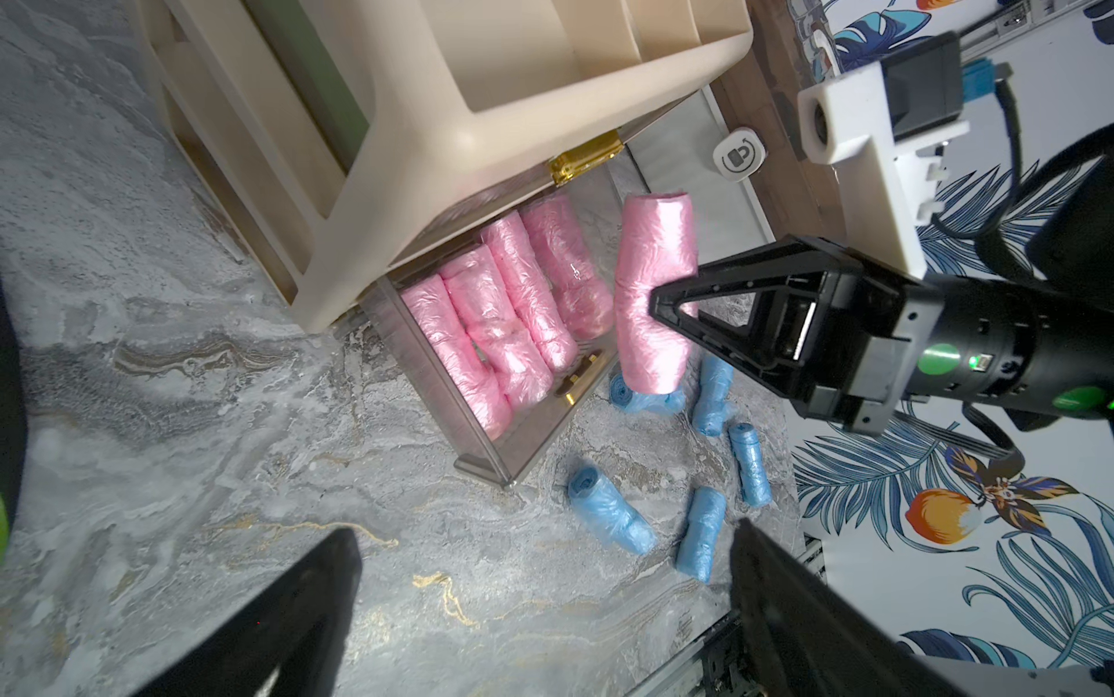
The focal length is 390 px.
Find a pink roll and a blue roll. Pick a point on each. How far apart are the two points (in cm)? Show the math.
Pink roll: pixel (659, 230), depth ≈ 20.8 cm
Blue roll: pixel (617, 524), depth ≈ 38.6 cm
Offset in the image plane ≈ 23.0 cm
Depth offset = 38.6 − 20.8 = 17.8 cm
Straight-line distance = √(offset in the image plane² + depth offset²) = √(23.0² + 17.8²) = 29.1 cm
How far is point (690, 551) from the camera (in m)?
0.476
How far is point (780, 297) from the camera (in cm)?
19.8
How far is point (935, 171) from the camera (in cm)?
17.2
